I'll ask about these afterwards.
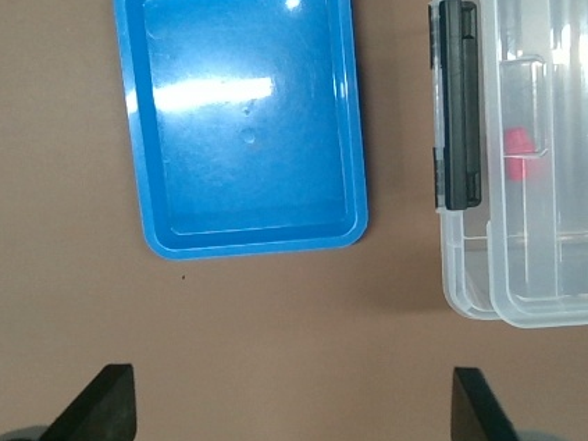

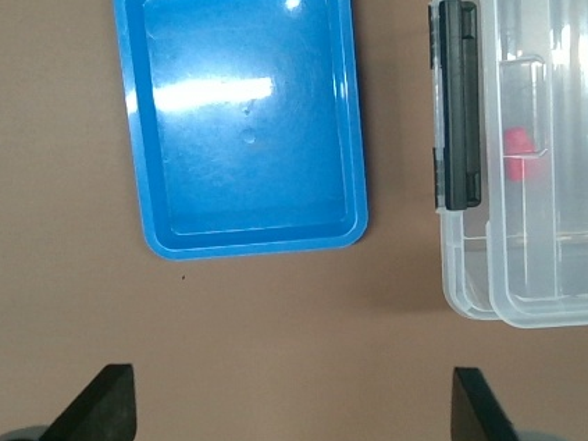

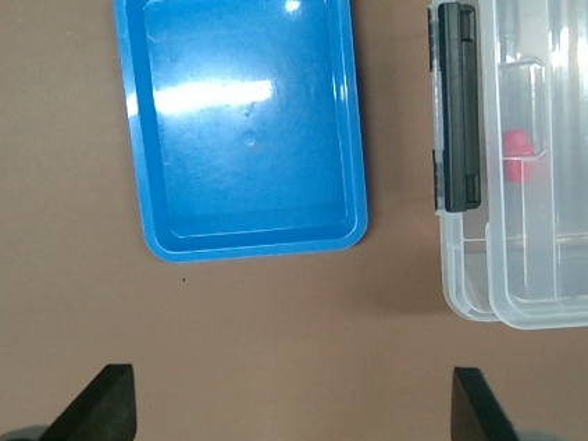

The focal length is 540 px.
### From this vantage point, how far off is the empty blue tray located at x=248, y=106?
63.5 cm

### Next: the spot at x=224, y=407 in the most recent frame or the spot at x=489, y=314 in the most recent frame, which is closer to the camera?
the spot at x=489, y=314 in the most recent frame

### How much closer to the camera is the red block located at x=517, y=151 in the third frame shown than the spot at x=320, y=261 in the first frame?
18.8 cm

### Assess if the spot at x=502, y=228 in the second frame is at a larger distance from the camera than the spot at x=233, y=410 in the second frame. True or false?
false

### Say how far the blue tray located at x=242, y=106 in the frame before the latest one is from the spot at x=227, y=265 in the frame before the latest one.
19.3 cm

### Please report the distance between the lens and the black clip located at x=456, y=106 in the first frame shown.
44.2 cm

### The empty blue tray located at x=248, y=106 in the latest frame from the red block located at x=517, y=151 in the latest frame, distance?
31.2 cm

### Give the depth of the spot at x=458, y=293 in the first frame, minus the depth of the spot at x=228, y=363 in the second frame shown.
-21.7 cm

